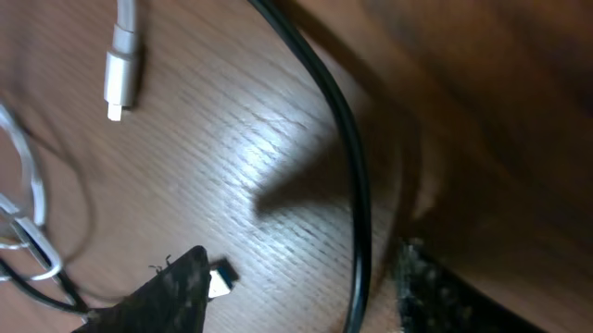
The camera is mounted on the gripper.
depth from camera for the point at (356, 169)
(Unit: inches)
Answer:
~2.9in
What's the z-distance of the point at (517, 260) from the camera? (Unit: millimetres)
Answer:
~85mm
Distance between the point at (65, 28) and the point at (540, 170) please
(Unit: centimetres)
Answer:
~15.9cm
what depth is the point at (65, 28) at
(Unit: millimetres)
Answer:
~109mm
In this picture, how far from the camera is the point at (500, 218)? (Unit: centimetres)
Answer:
~8.3cm
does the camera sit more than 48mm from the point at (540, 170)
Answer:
yes
